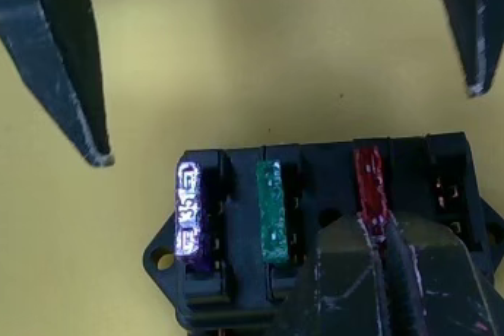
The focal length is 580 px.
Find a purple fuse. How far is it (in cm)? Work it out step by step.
Position in the image: (190, 246)
Opposite edges: (182, 162), (194, 267)
Size in the image = sqrt((194 - 182)^2 + (267 - 162)^2) = 106 px
Physical size: about 2.1 cm
Distance = focal length * physical size / size in the image = 580 * 2.1 / 106 = 11.5 cm
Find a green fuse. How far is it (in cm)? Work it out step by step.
Position in the image: (275, 252)
Opposite edges: (268, 160), (276, 264)
Size in the image = sqrt((276 - 268)^2 + (264 - 160)^2) = 104 px
Physical size: about 2.1 cm
Distance = focal length * physical size / size in the image = 580 * 2.1 / 104 = 11.7 cm
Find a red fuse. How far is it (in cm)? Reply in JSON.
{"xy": [370, 168], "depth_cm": 11.1}
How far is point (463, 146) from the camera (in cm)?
11.8
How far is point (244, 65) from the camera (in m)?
0.150
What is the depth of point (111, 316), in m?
0.129
